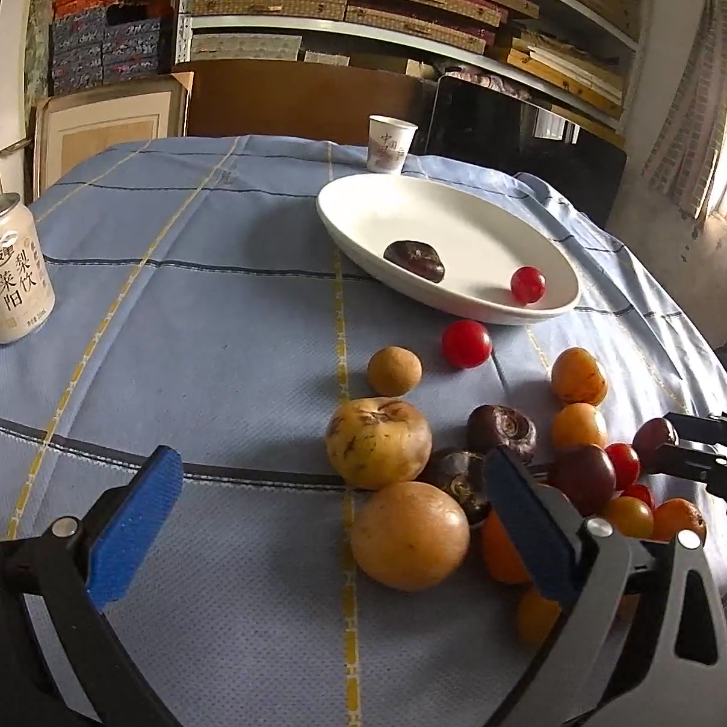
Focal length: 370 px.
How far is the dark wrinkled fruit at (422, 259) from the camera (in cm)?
28.4
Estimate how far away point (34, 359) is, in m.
0.181
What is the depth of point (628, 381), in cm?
25.0
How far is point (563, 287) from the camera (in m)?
0.294
